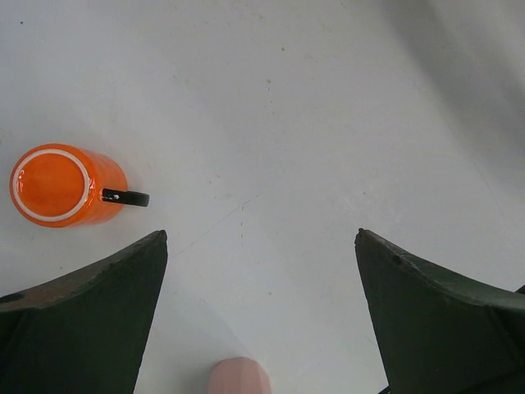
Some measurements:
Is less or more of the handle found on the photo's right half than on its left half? less
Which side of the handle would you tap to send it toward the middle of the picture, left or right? left
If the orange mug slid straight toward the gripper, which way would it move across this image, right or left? right
